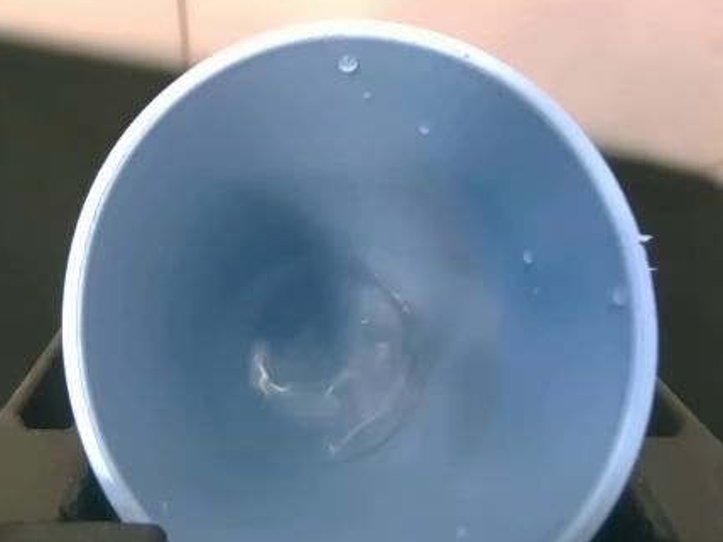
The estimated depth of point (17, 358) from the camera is two hundred sixty-three millimetres.
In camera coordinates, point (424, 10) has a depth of three hundred thirty-four millimetres.
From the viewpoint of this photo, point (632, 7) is three hundred twenty-six millimetres away.
